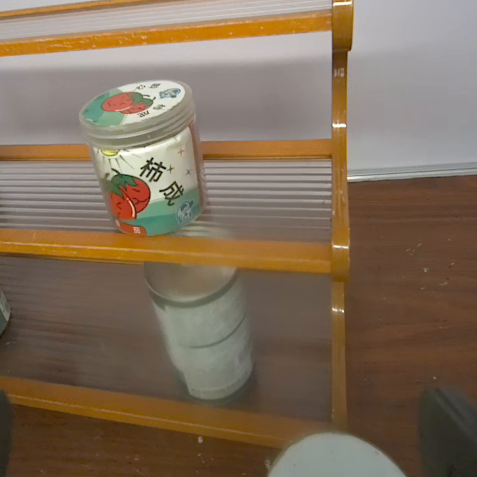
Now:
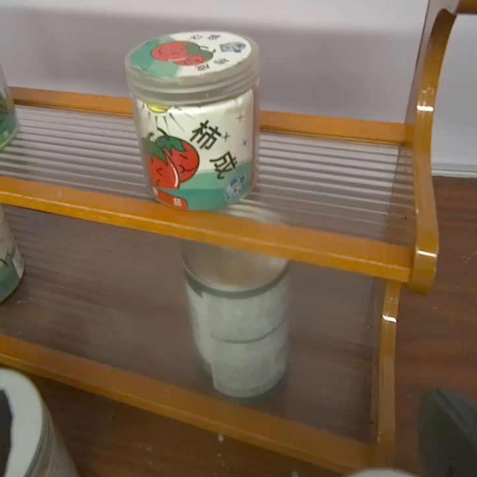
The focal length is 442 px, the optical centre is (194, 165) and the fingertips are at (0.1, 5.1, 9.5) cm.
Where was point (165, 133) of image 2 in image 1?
[118, 172]
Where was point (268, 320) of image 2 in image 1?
[225, 323]
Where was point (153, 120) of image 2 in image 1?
[107, 162]
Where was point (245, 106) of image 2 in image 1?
[184, 141]
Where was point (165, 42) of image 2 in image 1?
[113, 95]
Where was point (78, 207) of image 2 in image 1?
[51, 245]
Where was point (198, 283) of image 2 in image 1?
[161, 298]
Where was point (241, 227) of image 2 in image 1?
[192, 244]
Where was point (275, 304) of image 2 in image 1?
[230, 308]
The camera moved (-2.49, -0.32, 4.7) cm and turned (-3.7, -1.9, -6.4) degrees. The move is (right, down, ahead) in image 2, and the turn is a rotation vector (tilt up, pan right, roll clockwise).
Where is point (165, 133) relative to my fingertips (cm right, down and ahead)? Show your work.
Same point in image 1: (118, 172)
Lens distortion: small
Without the rotation = (118, 172) rotated by (3.7, 1.9, 6.4) degrees = (134, 136)
Shift in x = 134 - 165 = -31 px
Pixels from centre = 134 - 194 = -60 px
Depth = (focal length * move right - pixels from centre * move ahead) / shift = (442 * (-2.49) - (-60) * 4.7) / (-31) = (-1100.58 - (-282)) / (-31) = -818.58 / (-31) = 26.4 cm
Right of the camera = (x - centre x) * depth / focal length = (165 - 194) * 26.4 / 442 = -1.7 cm
Down from the camera = (y - centre y) * depth / focal length = (133 - 165) * 26.4 / 442 = -1.9 cm
From the fingertips = (right, down, depth) - fingertips = (-1.7, -1.9, 26.4) - (0.1, 5.1, 9.5) = (-1.8, -7.0, 16.9) cm
Would closing now pinch that exact spot? no
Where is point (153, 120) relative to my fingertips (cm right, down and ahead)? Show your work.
Same point in image 1: (107, 162)
Lens distortion: small
Without the rotation = (107, 162) rotated by (3.7, 1.9, 6.4) degrees = (124, 125)
Shift in x = 124 - 153 = -29 px
Pixels from centre = 124 - 194 = -70 px
Depth = (focal length * move right - pixels from centre * move ahead) / shift = (442 * (-2.49) - (-70) * 4.7) / (-29) = (-1100.58 - (-329)) / (-29) = -771.58 / (-29) = 26.6 cm
Right of the camera = (x - centre x) * depth / focal length = (153 - 194) * 26.6 / 442 = -2.5 cm
Down from the camera = (y - centre y) * depth / focal length = (120 - 165) * 26.6 / 442 = -2.7 cm
From the fingertips = (right, down, depth) - fingertips = (-2.5, -2.7, 26.6) - (0.1, 5.1, 9.5) = (-2.6, -7.8, 17.1) cm
Would closing now pinch that exact spot? no
